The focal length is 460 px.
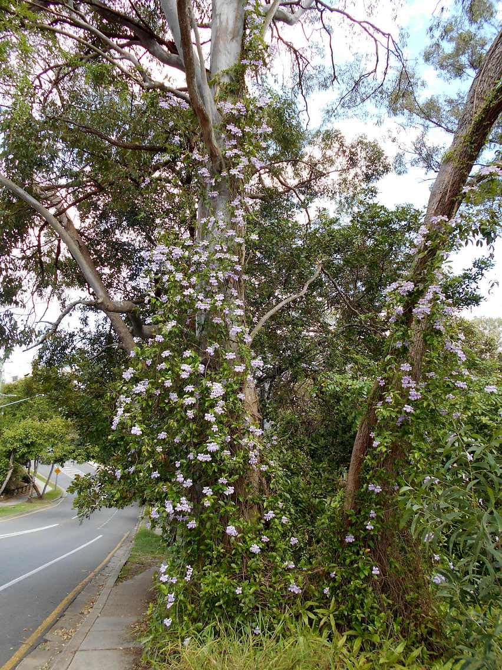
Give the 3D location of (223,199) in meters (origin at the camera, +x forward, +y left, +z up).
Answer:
(5.66, 0.34, 1.67)

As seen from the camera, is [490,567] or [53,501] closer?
[490,567]

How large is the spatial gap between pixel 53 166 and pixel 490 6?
8.15 meters

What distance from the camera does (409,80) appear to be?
9.34 meters

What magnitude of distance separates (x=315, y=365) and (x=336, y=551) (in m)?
3.49

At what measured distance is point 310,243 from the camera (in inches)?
309

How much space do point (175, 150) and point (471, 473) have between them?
5194mm

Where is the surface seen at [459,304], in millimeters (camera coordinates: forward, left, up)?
(7430, -3366, 490)

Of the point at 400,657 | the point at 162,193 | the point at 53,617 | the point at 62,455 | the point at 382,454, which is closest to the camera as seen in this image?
the point at 400,657

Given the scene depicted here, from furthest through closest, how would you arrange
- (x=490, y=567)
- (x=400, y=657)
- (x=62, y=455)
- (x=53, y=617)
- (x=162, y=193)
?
(x=62, y=455)
(x=162, y=193)
(x=53, y=617)
(x=400, y=657)
(x=490, y=567)

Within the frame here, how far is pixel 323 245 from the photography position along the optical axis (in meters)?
7.81

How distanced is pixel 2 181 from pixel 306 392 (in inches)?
223

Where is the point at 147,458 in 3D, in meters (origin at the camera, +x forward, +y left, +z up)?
(4.38, 0.99, -1.18)

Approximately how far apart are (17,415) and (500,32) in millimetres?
31190

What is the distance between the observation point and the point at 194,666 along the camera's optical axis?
3.31 meters

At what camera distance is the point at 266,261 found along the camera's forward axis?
8031mm

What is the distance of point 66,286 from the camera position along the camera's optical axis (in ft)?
34.0

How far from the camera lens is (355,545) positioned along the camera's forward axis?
430cm

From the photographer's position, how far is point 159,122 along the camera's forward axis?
7742 millimetres

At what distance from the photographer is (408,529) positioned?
14.1 ft

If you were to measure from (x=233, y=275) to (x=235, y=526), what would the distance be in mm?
2573

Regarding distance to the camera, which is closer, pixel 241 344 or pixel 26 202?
pixel 241 344

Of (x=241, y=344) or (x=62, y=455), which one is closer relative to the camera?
(x=241, y=344)
